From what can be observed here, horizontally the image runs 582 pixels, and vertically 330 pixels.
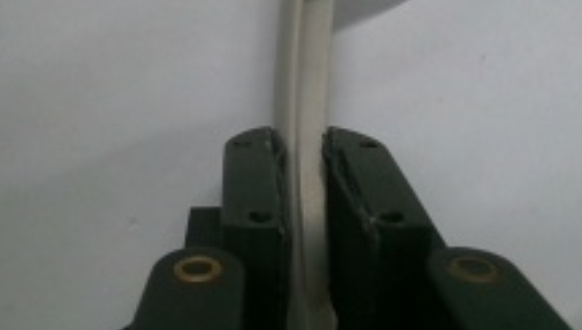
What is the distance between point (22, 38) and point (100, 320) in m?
0.06

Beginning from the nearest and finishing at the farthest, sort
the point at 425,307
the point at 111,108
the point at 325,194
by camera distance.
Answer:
the point at 425,307 < the point at 325,194 < the point at 111,108

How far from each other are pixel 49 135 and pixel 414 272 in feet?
0.25

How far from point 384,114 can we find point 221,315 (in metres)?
0.07

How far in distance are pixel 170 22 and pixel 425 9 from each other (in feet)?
0.17

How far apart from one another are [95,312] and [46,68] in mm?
50

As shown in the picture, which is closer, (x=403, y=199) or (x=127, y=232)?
(x=403, y=199)

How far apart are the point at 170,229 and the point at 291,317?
3.3 cm

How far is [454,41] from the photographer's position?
123 millimetres

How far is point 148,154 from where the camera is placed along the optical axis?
0.11m

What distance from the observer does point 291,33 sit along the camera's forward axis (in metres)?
0.10

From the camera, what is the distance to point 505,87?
0.12 meters

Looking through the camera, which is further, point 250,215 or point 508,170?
point 508,170

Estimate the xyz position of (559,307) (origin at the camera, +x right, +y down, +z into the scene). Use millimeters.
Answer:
(49, 26, 113)

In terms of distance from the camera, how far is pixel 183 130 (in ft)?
0.38

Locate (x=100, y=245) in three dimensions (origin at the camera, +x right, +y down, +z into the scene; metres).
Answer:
(-0.036, 0.015, 0.108)

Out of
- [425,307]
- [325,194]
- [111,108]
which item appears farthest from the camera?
[111,108]

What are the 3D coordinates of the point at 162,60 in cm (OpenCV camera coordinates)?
(-2.6, -2.1, 11.7)

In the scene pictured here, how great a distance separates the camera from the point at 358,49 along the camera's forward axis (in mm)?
121

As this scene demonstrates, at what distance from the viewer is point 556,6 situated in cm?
12.7

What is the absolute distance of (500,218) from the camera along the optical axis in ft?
0.38

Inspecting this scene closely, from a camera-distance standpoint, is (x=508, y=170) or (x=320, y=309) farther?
(x=508, y=170)

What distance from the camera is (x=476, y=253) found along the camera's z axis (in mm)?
74
